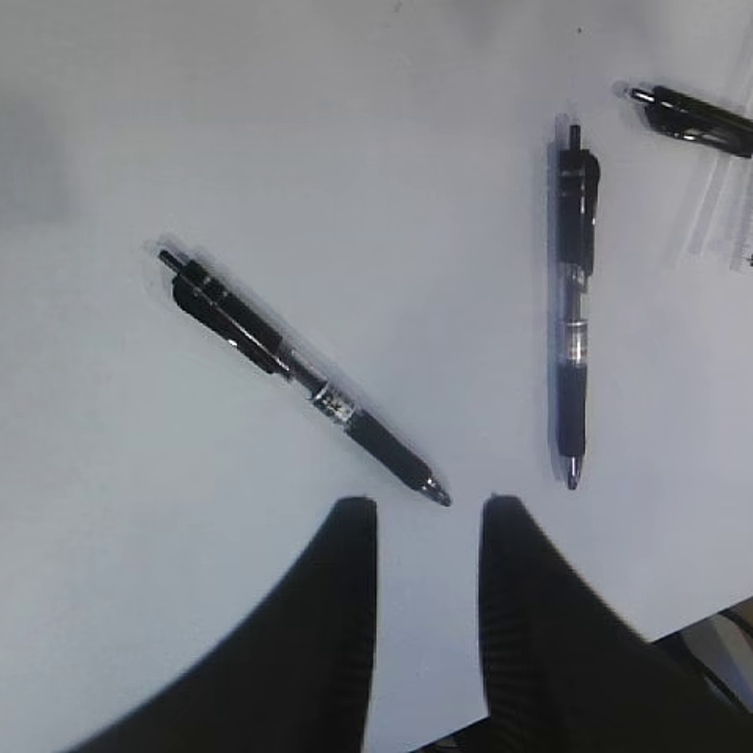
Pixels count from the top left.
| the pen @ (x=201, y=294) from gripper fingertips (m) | 0.179 |
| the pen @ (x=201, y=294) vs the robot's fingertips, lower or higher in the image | higher |
